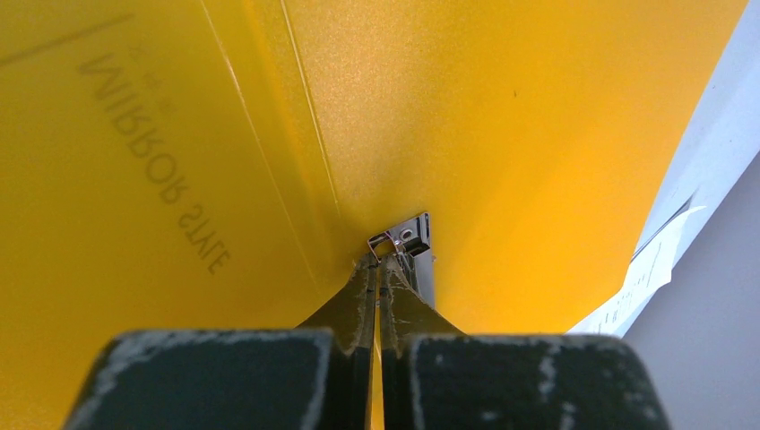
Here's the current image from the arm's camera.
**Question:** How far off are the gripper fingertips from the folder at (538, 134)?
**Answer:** about 0.093 meters

